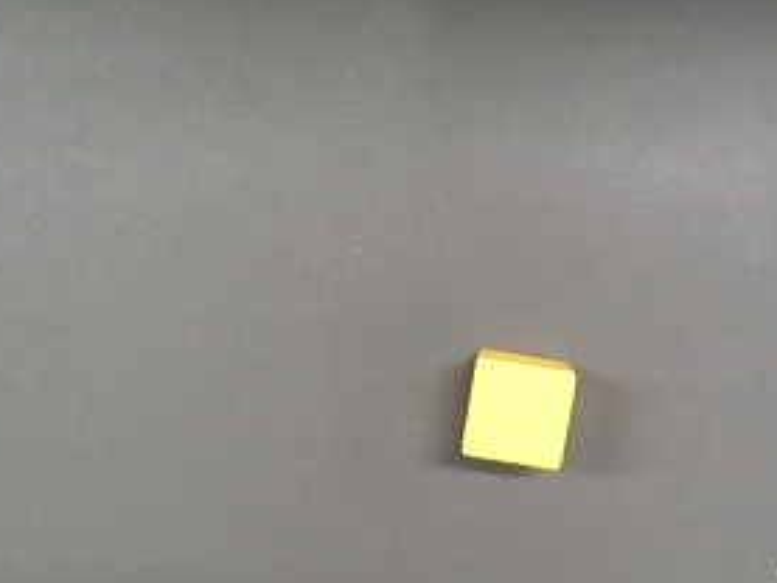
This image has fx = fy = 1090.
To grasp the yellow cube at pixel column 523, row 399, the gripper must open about 5.1 cm.
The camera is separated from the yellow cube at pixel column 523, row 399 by 53.8 cm.
